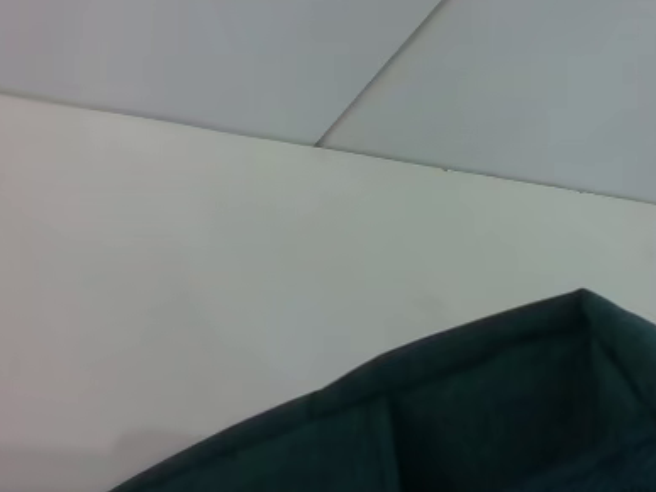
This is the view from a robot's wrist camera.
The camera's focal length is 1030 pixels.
Q1. Estimate depth: pixel [300, 51]. (Unit: m)
A1. Roughly 0.451 m.

Q2. Along the viewing direction, how far away is pixel [83, 121] in m?
A2. 0.436 m, roughly.

Q3. what depth is pixel [216, 304] at
(Unit: m)
A3. Around 0.418 m.

Q4. what depth is pixel [119, 53] at
(Unit: m)
A4. Around 0.418 m.

Q5. How far is pixel [375, 221] away from pixel [216, 304] in m?
A5. I'd say 0.124 m.

Q6. What distance separates pixel [119, 53] from pixel [300, 51] in m?
A6. Around 0.078 m, point to point.

